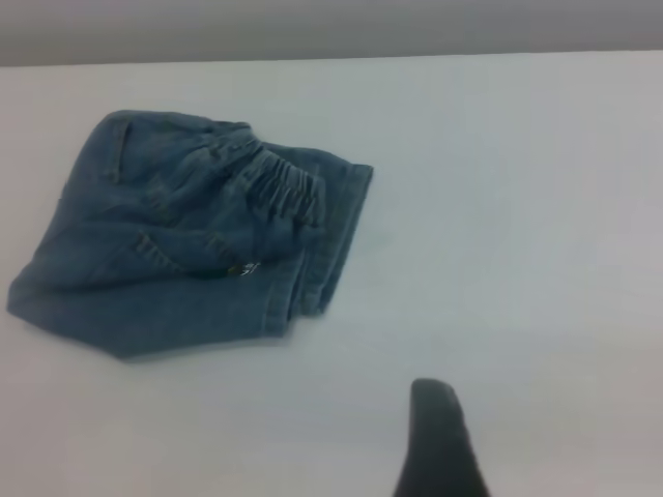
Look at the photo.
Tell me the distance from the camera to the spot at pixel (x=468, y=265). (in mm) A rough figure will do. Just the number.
511
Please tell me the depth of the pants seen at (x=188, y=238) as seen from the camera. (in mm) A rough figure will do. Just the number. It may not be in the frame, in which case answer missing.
502
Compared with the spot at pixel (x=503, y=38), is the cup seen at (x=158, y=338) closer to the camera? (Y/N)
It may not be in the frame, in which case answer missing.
missing
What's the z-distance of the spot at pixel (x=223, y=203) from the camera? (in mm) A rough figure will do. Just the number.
524
